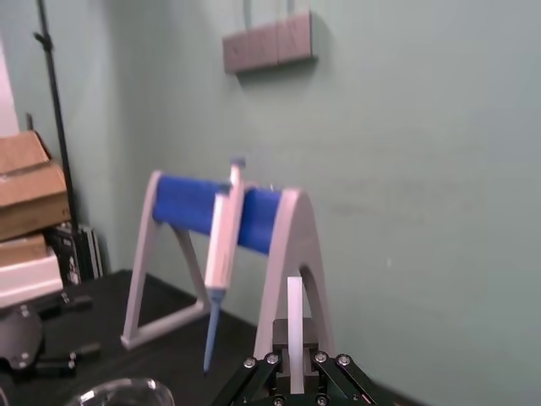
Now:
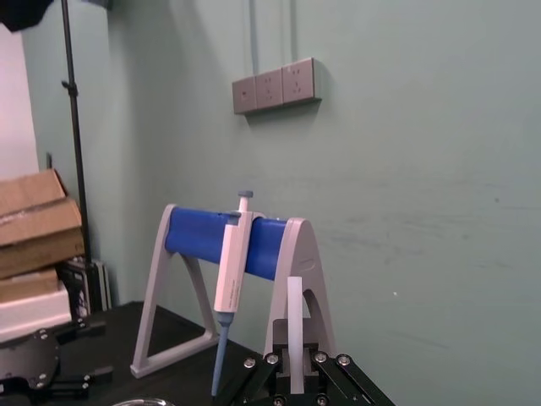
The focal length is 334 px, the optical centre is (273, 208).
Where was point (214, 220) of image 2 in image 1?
[203, 190]
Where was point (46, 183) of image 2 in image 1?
[27, 146]
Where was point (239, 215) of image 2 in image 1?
[231, 186]
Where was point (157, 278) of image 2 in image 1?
[145, 250]
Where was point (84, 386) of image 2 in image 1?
[70, 364]
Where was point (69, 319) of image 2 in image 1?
[60, 286]
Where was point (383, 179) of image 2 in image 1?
[382, 146]
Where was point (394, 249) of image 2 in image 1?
[390, 219]
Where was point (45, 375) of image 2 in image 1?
[27, 354]
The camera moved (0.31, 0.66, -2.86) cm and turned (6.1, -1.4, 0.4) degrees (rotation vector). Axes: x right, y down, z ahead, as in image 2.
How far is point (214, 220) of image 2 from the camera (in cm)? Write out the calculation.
In image 1: (203, 190)
Lens distortion: small
With the camera's turn undone = (203, 190) rotated by (-6.1, 1.4, -0.4) degrees = (211, 226)
Shift in y = 226 - 220 = 6 px, too small to triangulate
Estimated depth ≈ 46.9 cm
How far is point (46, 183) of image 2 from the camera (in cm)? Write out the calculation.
In image 1: (27, 146)
Lens distortion: small
With the camera's turn undone = (27, 146) rotated by (-6.1, 1.4, -0.4) degrees = (42, 185)
Shift in x = 42 - 46 = -4 px, too small to triangulate
Estimated depth ≈ 161.3 cm
